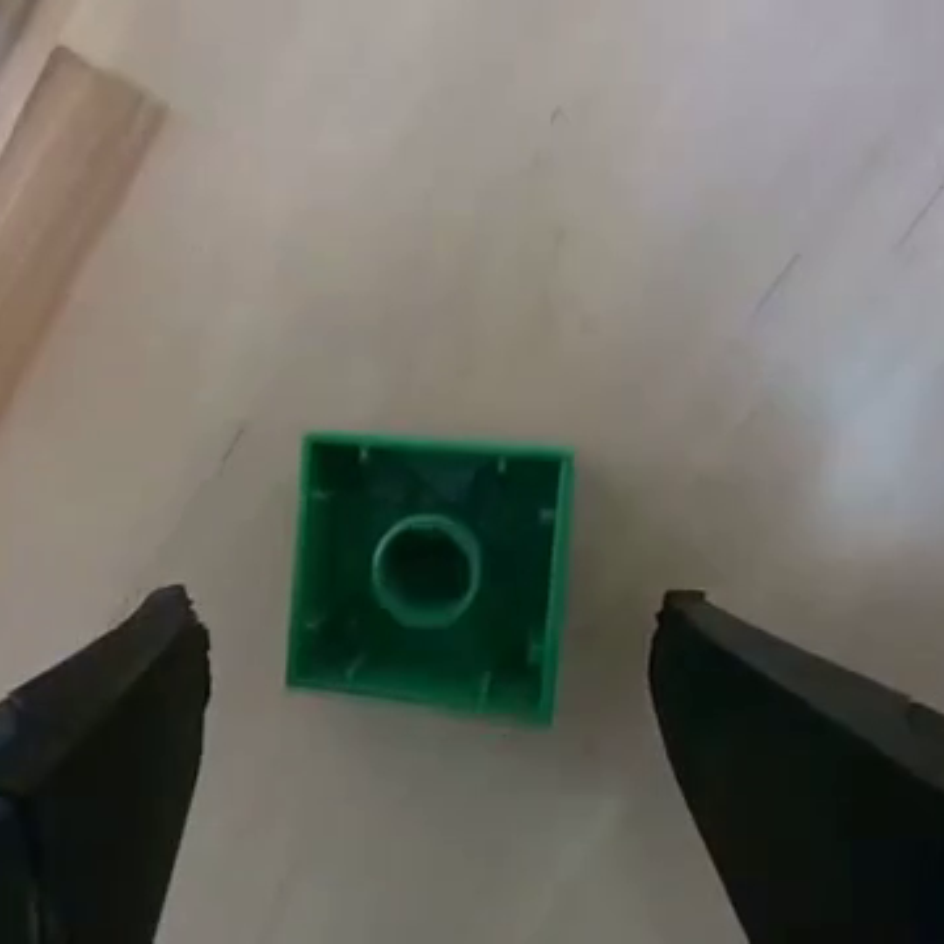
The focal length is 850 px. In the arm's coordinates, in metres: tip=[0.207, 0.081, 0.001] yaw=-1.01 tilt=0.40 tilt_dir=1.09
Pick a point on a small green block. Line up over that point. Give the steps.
Small green block: pixel (431, 575)
Going straight down, the gripper lands at: (441, 618)
Error right in the picture ~ -0.002 m
Error up in the picture ~ 0.006 m
Picture right, in the arm's axes = (cos(yaw), sin(yaw)) = (cos(-1.01), sin(-1.01)) = (0.532, -0.847)
Picture up, in the arm's axes = (-sin(yaw), cos(yaw)) = (0.847, 0.532)
Move = error right * picture right + error up * picture up = -0.002 * (0.532, -0.847) + 0.006 * (0.847, 0.532) = (0.004, 0.005) m
Goal = tip + move = (0.207, 0.081) + (0.004, 0.005) = (0.211, 0.086) m
Distance to move = sqrt(0.004**2 + 0.005**2) = 0.006 m
Lined up already (within 0.02 m)? 0.006 < 0.02, so yes
